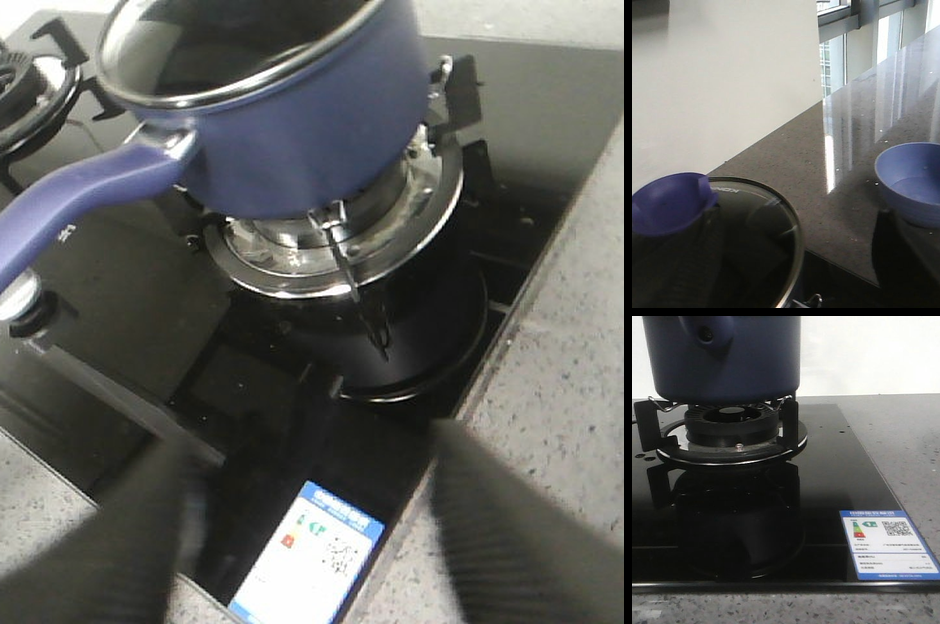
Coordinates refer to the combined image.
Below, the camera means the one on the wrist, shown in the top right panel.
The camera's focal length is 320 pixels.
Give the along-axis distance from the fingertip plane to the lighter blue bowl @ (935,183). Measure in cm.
Still 33.8 centimeters.

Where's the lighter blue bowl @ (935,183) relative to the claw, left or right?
Hmm, right.

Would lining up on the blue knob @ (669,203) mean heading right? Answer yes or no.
No.

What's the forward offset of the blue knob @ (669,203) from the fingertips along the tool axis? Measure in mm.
108 millimeters more.

